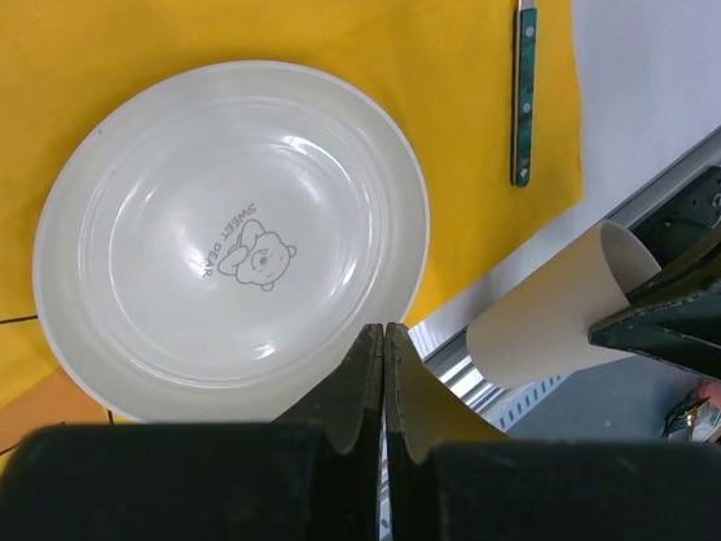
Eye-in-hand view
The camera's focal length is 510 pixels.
**Question:** i need the depth for the surface at (x=363, y=219)
Answer in a sentence.
**Answer:** The distance between the lens and the surface at (x=363, y=219) is 296 millimetres.

**Question:** How far off is the surface at (x=423, y=14) from whoever took this picture? Answer in a sentence.
**Answer:** The depth of the surface at (x=423, y=14) is 268 millimetres.

**Question:** Depth reading at the surface at (x=282, y=507)? Answer in a sentence.
**Answer:** The surface at (x=282, y=507) has a depth from the camera of 32 millimetres.

**Question:** From this vantage point, how far off is the surface at (x=168, y=225)? Answer in a sentence.
**Answer:** The camera sees the surface at (x=168, y=225) at a depth of 244 millimetres.

